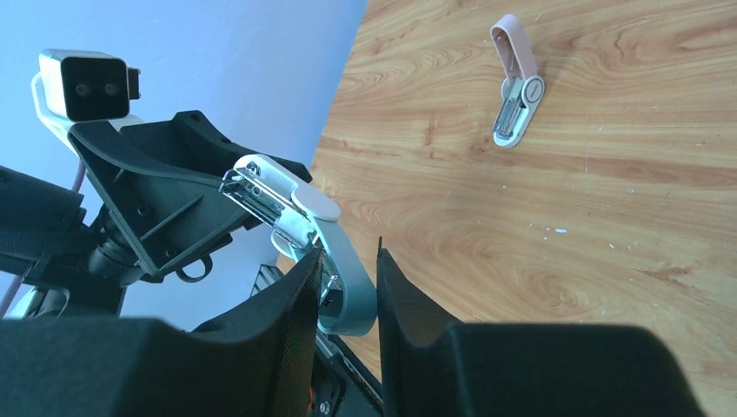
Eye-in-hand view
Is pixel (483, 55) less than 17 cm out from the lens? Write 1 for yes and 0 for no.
0
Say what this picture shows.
It shows robotic grippers handling a small stapler above a wood-grain surface where another stapler lies.
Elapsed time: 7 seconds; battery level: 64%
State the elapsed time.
7 seconds
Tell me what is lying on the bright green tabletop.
The tabletop is brown wood grain, not green, and a stapler lies on it.
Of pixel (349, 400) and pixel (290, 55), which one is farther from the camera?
Pixel (290, 55) is the more distant one.
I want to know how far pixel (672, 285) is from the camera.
The depth is 22.3 cm.
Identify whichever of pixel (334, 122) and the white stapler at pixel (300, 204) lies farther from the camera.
Pixel (334, 122) is the farther one.
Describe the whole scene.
Black gripper fingers in the foreground are at a pale blue and white stapler, with another black robotic gripper close beside it on the left. A second, pale pinkish stapler sits open on a wood-grain surface. A plain bluish-grey area fills the upper left.
